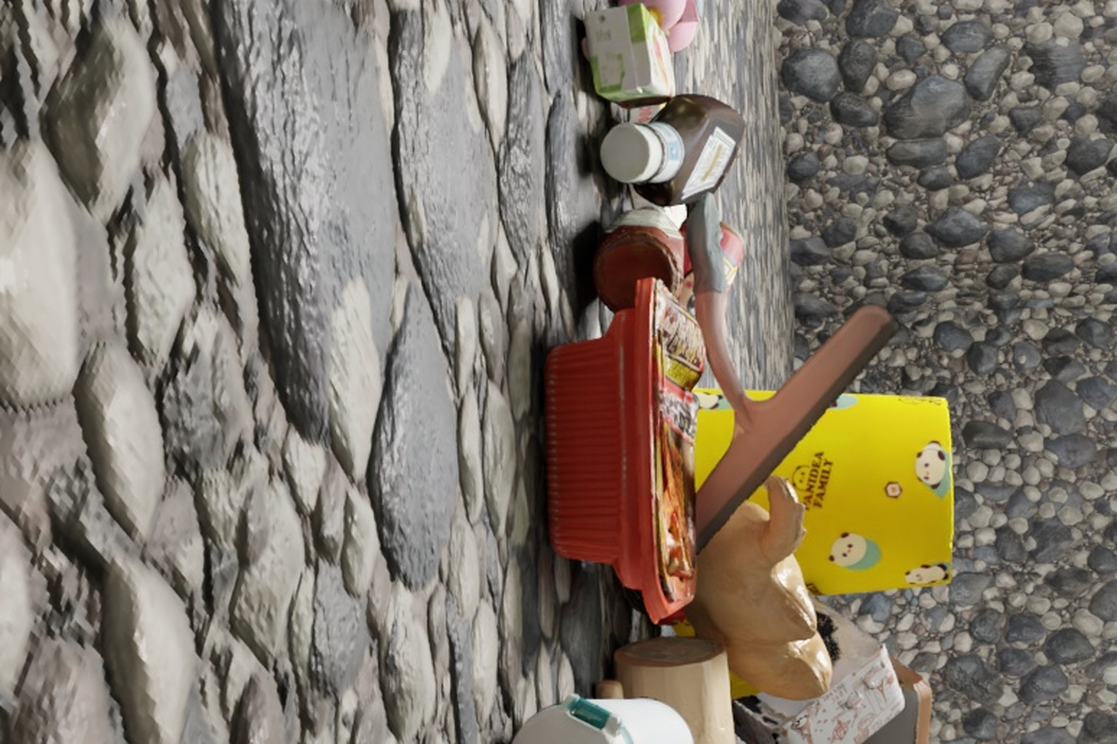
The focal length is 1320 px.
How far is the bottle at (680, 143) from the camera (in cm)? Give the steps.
Endpoints: (599, 147), (740, 147)
True size ≈ 9.9 cm
Apparent size = 740 - 599 = 141 px
Distance = focal length * true size / apparent size = 1320 * 9.9 / 141 = 92.7 cm
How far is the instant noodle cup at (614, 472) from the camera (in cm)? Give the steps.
Endpoints: (662, 282), (649, 618)
True size ≈ 19.5 cm
Apparent size = sqrt((662 - 649)^2 + (618 - 282)^2) = 336 px
Distance = focal length * true size / apparent size = 1320 * 19.5 / 336 = 76.6 cm
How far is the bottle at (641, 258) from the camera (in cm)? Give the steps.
Endpoints: (631, 209), (631, 306)
True size ≈ 6.7 cm
Apparent size = 306 - 209 = 97 px
Distance = focal length * true size / apparent size = 1320 * 6.7 / 97 = 91.2 cm
